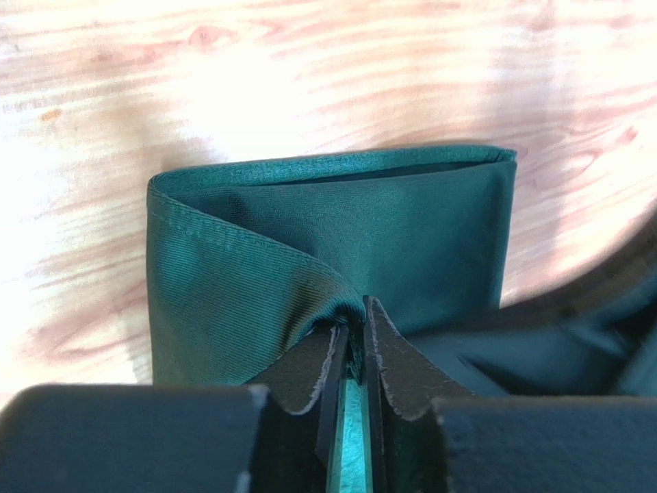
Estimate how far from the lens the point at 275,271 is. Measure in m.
0.142 m
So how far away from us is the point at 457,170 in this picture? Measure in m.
0.187 m
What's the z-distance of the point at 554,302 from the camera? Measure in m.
0.144 m
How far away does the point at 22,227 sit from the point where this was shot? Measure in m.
0.134 m
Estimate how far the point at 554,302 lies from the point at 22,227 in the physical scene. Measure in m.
0.167 m
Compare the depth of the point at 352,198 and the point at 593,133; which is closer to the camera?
the point at 352,198
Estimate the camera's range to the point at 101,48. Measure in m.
0.126 m
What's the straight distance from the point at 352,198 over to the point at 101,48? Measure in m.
0.092 m
